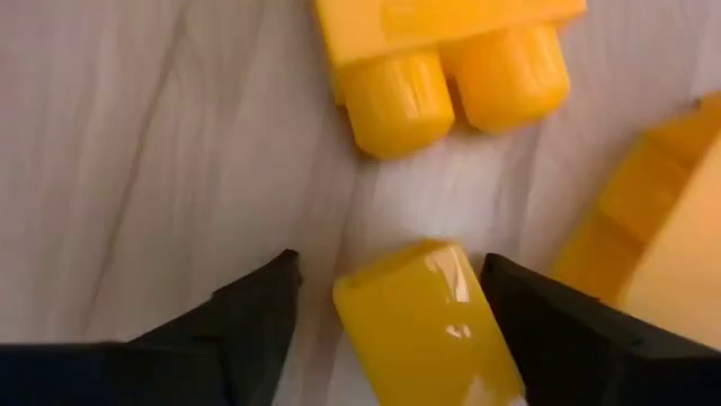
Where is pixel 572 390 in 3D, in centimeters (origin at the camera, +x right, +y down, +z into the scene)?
(4.0, 3.5, 6.9)

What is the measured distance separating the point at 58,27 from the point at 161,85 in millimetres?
28

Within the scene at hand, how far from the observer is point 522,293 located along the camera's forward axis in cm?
8.6

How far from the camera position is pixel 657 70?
0.104m

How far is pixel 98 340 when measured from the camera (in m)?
0.091

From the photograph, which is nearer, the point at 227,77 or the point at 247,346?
the point at 247,346

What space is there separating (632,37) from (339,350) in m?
0.120

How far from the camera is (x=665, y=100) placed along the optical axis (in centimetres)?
10.4

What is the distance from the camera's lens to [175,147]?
3.63 inches

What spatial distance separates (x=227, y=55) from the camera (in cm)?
9.3

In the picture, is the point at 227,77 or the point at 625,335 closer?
the point at 625,335

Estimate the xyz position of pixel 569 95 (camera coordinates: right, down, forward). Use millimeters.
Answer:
(58, -31, 101)

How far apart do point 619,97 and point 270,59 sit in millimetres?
97

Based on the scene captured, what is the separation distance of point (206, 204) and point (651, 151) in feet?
0.392

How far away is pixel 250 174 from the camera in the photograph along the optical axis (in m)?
0.094

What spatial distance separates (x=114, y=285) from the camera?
91 mm
